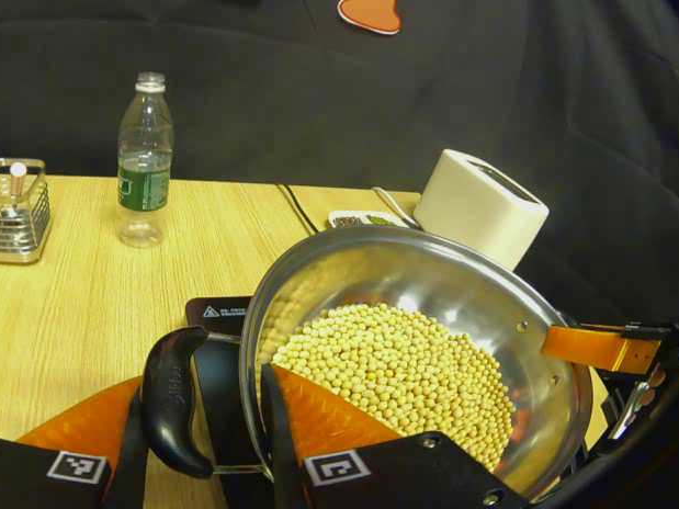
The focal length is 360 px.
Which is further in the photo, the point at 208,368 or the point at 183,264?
the point at 183,264

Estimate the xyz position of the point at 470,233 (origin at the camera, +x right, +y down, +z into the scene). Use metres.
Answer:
(0.206, -0.029, 0.520)

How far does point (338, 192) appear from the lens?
660mm

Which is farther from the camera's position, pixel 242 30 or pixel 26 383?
pixel 242 30

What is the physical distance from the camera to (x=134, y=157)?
0.305 meters

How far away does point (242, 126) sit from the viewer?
584mm

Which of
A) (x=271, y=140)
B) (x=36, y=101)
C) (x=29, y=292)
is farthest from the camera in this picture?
(x=271, y=140)

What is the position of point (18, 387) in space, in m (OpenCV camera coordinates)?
(-0.237, 0.141, 0.176)

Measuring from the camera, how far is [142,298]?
1.016ft

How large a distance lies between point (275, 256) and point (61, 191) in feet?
1.110

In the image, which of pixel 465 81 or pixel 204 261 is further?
pixel 465 81

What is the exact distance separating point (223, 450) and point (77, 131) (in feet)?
2.007

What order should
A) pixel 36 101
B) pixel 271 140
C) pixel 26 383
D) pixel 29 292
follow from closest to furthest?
pixel 26 383 → pixel 29 292 → pixel 36 101 → pixel 271 140

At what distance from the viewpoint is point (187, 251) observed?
0.390 m

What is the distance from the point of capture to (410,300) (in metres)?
0.307

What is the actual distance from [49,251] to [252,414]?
1.152ft

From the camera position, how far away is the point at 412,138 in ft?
2.524

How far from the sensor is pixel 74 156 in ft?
1.569

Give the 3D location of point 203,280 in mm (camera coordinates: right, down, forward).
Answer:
(-147, 34, 364)

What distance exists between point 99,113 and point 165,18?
0.749ft

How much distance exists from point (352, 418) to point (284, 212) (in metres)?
0.455

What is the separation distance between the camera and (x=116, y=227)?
1.167ft

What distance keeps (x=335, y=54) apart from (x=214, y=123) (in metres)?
0.274
